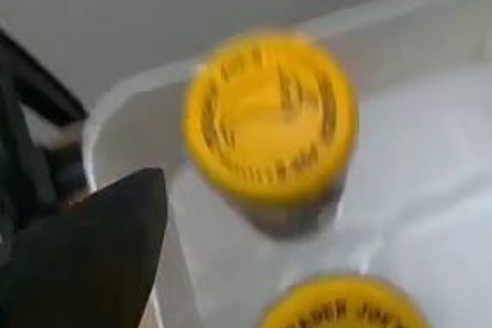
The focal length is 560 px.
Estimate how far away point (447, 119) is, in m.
0.268
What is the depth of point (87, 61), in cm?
122.7
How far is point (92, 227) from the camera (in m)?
0.078
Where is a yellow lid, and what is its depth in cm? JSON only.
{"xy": [268, 113], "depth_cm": 15.5}
